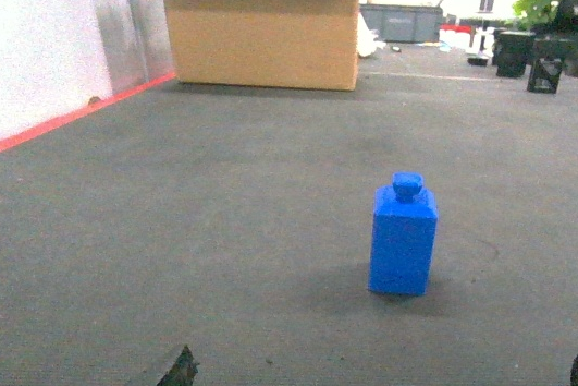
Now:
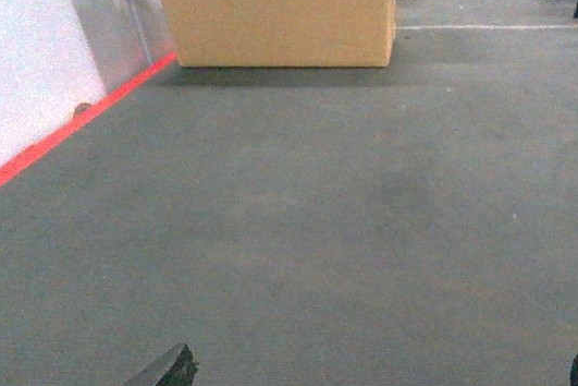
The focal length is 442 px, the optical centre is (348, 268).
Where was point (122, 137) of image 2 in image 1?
[138, 116]
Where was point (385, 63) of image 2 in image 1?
[352, 88]
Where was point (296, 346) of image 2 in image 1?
[311, 204]
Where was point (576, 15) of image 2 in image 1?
[498, 75]
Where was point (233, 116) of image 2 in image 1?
[231, 109]
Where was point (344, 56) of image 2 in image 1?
[318, 79]
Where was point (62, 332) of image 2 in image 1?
[128, 198]
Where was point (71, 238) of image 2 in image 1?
[115, 160]
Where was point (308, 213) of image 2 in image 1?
[305, 153]
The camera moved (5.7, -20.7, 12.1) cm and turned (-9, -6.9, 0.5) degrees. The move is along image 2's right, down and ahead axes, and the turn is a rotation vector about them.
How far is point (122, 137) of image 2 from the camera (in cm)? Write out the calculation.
In image 1: (138, 116)
Lens distortion: small
Corrected for the turn = (138, 116) rotated by (9, 6.9, -0.5) degrees = (187, 45)
Shift in y = 45 - 137 = -92 px
Pixels from centre = 45 - 268 = -223 px
Depth = (focal length · move down - pixels from centre · move ahead) / shift = (442 · (-20.7) - (-223) · 12.1) / (-92) = (-9149.4 - (-2698.3)) / (-92) = -6451.1 / (-92) = 70.1 cm
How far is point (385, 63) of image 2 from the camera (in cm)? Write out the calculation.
In image 1: (352, 88)
Lens distortion: small
Corrected for the turn = (352, 88) rotated by (9, 6.9, -0.5) degrees = (406, -2)
Shift in y = -2 - 63 = -65 px
Pixels from centre = -2 - 268 = -270 px
Depth = (focal length · move down - pixels from centre · move ahead) / shift = (442 · (-20.7) - (-270) · 12.1) / (-65) = (-9149.4 - (-3267)) / (-65) = -5882.4 / (-65) = 90.5 cm
